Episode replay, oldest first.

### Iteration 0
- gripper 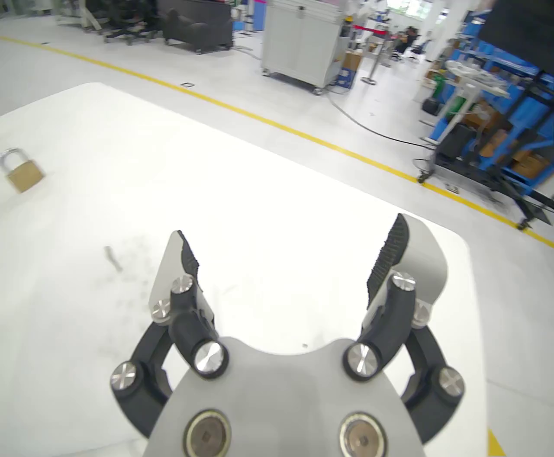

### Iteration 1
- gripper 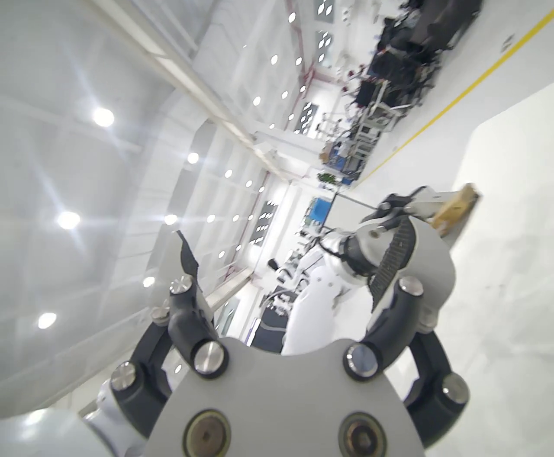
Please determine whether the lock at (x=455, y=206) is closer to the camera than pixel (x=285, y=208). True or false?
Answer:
True
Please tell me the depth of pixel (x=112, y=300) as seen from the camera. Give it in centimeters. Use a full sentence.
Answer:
Judging by eye, pixel (x=112, y=300) is 324.7 cm from the camera.
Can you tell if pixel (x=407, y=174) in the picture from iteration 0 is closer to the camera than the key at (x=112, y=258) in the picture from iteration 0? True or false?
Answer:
False
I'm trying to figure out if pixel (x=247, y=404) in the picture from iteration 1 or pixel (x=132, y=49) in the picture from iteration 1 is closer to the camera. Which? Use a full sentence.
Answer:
When pixel (x=247, y=404) in the picture from iteration 1 and pixel (x=132, y=49) in the picture from iteration 1 are compared by distance to the camera, the closer is pixel (x=247, y=404) in the picture from iteration 1.
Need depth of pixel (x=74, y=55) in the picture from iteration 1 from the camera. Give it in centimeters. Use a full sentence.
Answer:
The camera is separated from pixel (x=74, y=55) in the picture from iteration 1 by 180.5 cm.
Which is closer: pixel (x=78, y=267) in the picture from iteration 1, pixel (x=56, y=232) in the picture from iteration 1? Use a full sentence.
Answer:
Of pixel (x=56, y=232) in the picture from iteration 1 and pixel (x=78, y=267) in the picture from iteration 1, the one nearer the lens is pixel (x=56, y=232) in the picture from iteration 1.
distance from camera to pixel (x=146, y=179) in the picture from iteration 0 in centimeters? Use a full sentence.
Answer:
From where the picture was taken, pixel (x=146, y=179) in the picture from iteration 0 is about 34.2 cm away.
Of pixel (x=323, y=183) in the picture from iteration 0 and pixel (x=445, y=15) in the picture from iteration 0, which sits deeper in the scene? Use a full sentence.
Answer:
Depth comparison of pixel (x=323, y=183) in the picture from iteration 0 and pixel (x=445, y=15) in the picture from iteration 0: the farther is pixel (x=445, y=15) in the picture from iteration 0.
